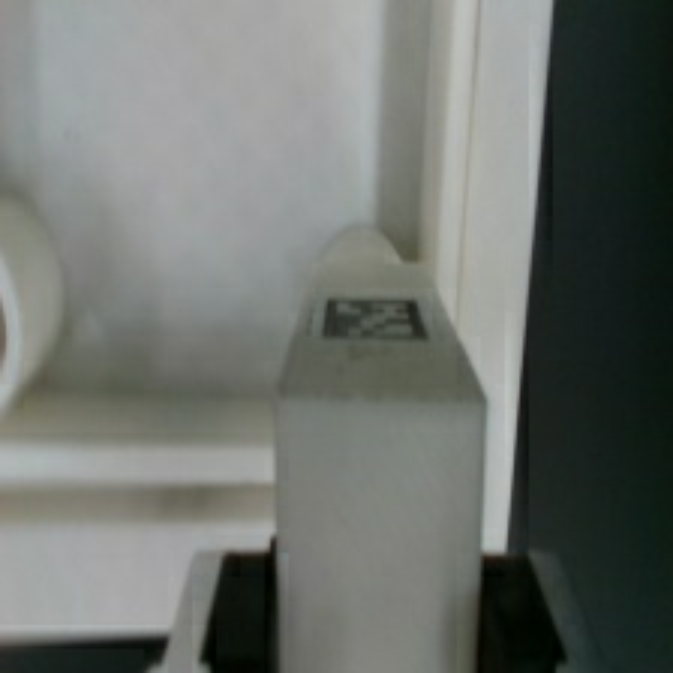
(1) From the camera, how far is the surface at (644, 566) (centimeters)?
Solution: 19.7 centimeters
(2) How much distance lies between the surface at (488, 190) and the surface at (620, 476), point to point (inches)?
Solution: 4.0 inches
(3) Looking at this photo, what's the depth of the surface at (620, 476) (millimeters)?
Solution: 189 millimeters
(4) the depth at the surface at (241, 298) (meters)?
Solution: 0.163 meters
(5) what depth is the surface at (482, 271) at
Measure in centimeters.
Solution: 14.3 centimeters
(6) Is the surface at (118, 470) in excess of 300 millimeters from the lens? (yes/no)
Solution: no
